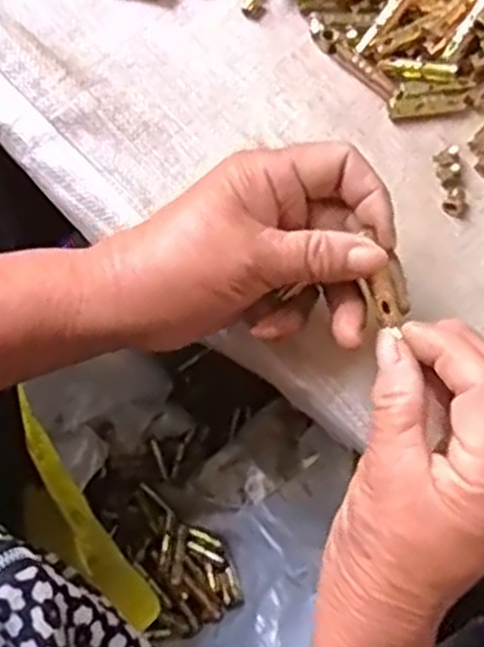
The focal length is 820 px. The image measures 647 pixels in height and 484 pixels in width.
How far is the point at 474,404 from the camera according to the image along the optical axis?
0.985 feet

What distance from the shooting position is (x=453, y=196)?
15.92 inches

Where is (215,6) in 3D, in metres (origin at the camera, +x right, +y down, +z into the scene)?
(-0.014, -0.170, 0.433)

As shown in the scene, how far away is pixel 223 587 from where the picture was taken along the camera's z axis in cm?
62.9

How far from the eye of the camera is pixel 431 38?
41.6 cm

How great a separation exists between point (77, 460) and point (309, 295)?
0.338 meters

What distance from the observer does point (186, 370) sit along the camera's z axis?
2.187 ft

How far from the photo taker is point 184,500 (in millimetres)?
659

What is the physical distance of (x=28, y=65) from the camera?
15.98 inches

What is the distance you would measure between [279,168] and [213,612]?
412 millimetres

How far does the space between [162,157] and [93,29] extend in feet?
0.275

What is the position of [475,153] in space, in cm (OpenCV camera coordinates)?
(11.7, -8.6, 41.3)

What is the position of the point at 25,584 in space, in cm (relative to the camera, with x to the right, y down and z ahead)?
(-9.0, 10.7, 34.5)

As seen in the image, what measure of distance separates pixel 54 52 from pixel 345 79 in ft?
0.494

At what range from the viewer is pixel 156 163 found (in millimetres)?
405

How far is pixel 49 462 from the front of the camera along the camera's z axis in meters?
0.467
